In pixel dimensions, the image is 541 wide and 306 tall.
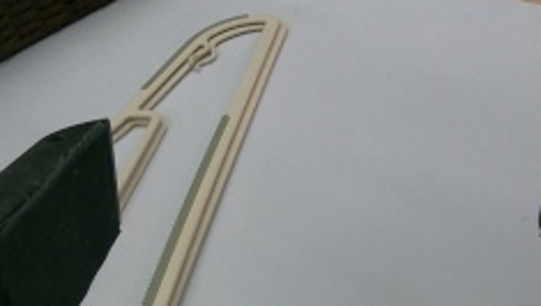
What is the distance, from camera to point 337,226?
0.267 m

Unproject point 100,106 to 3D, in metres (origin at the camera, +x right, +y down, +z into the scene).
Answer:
(-0.127, -0.035, 0.375)

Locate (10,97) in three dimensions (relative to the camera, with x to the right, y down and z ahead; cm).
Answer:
(-20.8, -4.5, 40.3)

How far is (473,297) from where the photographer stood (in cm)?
22.8

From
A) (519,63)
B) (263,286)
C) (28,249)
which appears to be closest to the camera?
(28,249)

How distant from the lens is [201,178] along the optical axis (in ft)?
0.989

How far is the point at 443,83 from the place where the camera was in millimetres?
336

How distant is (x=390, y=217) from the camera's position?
26.6cm

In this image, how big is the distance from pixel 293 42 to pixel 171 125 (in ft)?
0.408

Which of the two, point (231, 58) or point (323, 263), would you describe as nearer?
point (323, 263)

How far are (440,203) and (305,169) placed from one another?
79 mm

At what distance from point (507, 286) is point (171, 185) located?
0.189 meters

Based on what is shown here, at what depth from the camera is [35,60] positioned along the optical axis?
0.440m

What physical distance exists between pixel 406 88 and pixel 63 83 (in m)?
0.269

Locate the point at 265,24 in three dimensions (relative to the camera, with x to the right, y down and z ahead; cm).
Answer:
(-0.4, -10.9, 41.5)

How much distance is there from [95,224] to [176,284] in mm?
170

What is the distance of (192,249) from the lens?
26.6 cm

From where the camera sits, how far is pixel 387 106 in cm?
32.8

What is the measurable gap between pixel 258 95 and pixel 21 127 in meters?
0.176

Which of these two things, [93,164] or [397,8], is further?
[397,8]

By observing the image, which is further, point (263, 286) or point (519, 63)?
point (519, 63)

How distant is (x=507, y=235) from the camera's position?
24.7 centimetres

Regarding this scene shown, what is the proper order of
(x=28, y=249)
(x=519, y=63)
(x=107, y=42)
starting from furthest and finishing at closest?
1. (x=107, y=42)
2. (x=519, y=63)
3. (x=28, y=249)
